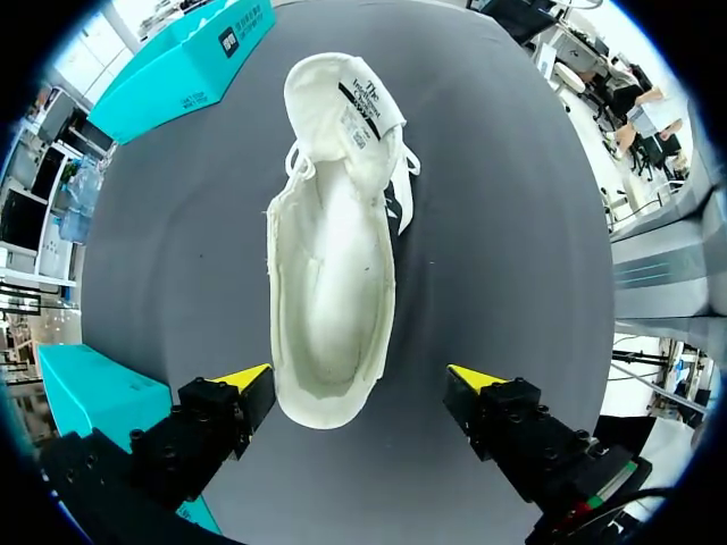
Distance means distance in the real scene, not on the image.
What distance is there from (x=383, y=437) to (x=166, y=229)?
35.6 centimetres

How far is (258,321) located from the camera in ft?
0.718

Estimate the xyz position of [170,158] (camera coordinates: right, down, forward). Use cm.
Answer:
(-28.8, -18.2, 24.2)

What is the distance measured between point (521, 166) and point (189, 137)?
47.9cm

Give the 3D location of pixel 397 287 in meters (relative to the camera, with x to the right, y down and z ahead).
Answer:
(0.033, 0.009, 0.223)

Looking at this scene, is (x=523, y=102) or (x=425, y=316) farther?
(x=523, y=102)

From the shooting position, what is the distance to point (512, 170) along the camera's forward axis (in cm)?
23.9

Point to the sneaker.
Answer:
(336,284)

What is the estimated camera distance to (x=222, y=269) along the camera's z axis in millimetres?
224

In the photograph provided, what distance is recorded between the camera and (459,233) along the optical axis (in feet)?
0.752

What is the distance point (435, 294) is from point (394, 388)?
99 mm

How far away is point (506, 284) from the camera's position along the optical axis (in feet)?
0.734

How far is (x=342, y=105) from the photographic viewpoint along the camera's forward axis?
95 millimetres

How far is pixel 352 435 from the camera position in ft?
0.679

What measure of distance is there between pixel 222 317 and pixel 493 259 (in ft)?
0.958

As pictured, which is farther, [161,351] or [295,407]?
[161,351]

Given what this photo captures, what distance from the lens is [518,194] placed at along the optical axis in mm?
236

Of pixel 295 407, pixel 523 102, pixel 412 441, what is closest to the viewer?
pixel 295 407
